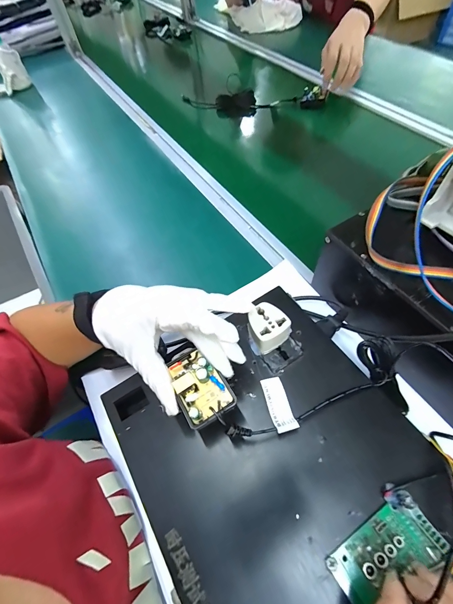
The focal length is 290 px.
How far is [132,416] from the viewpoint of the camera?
0.923ft

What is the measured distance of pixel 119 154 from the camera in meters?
0.640

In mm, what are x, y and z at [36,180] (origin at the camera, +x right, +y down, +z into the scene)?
(-431, -277, 663)

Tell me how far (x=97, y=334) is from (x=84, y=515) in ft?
0.463

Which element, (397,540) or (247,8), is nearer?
(397,540)

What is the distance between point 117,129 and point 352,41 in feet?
1.745

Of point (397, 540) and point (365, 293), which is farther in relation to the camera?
point (365, 293)

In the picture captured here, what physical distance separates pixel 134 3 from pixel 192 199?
56.11 inches

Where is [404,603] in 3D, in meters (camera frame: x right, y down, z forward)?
(0.102, 0.173, 0.167)

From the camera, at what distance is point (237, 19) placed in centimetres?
95.7

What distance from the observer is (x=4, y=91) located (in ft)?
2.864

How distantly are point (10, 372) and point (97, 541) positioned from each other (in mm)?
163

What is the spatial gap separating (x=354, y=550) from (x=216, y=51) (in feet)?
4.363

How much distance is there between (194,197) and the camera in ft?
1.778

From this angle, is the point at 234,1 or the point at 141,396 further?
the point at 234,1

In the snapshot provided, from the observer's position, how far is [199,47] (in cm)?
101.5

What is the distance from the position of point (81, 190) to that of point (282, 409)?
0.628m

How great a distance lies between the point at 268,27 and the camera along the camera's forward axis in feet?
3.074

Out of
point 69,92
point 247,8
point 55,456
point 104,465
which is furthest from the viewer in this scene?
point 247,8

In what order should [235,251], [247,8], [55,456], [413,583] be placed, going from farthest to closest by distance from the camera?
[247,8] > [235,251] > [55,456] > [413,583]

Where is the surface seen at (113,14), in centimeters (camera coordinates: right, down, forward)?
(-50.4, -127.9, 130.0)

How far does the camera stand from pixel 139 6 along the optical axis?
4.419 feet

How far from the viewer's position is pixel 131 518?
25.5 cm
